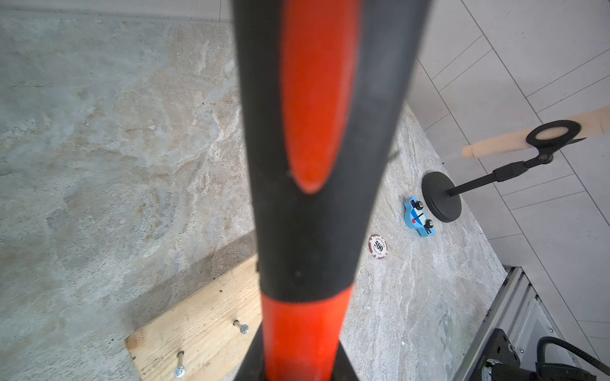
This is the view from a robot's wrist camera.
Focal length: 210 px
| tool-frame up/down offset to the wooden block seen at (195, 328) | Down 10.5 centimeters. |
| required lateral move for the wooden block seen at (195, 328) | Left. |
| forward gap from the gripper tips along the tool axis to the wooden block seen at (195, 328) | 6.6 centimeters. |
